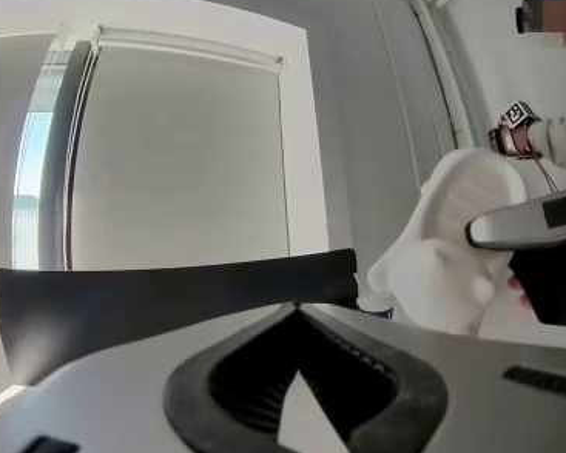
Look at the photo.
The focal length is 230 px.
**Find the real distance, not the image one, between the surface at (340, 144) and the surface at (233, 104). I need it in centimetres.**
about 41.3 centimetres

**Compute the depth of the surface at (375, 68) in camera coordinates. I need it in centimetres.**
about 86.3 centimetres

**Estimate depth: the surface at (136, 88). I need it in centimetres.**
about 61.2 centimetres

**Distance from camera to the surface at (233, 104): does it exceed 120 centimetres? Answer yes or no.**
no

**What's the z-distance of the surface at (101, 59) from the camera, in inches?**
about 21.7 inches

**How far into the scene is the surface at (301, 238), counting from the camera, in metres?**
about 0.771 metres

